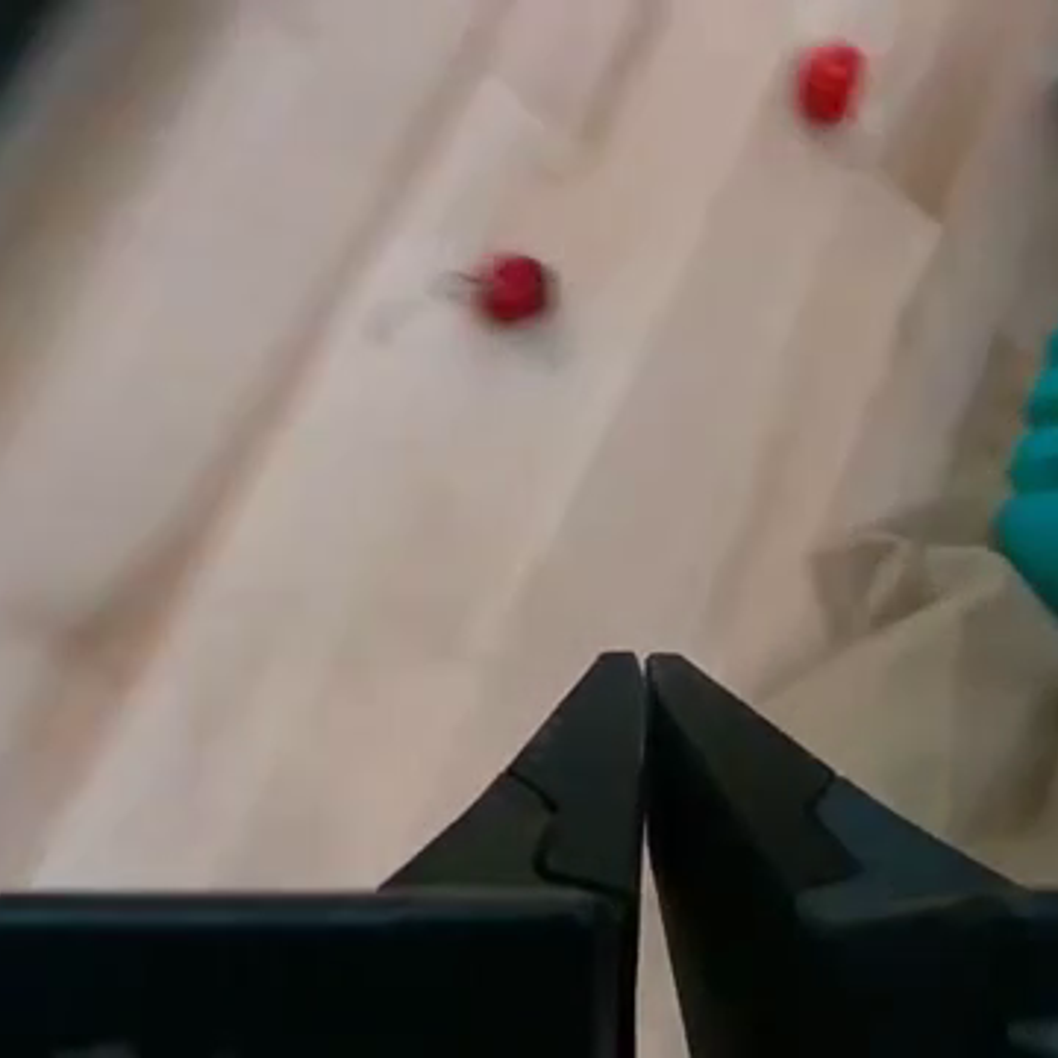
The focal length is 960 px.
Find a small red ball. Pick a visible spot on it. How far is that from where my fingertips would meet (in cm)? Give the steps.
Where the fingertips would meet: pixel (659, 704), depth: about 11.0 cm
Small red ball: pixel (509, 280), depth: about 28.2 cm
Ahead = object depth - fingertip depth = 28.2 - 11.0 = 17.2 cm
Right of the fingertips: about -2.8 cm
Down from the fingertips: about -9.5 cm
Total distance = sqrt(ahead^2 + right^2 + down^2) = sqrt(17.2^2 + (-2.8)^2 + (-9.5)^2) = 19.8 cm
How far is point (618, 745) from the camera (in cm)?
8.1
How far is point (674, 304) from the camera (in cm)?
32.1
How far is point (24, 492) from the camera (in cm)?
24.1
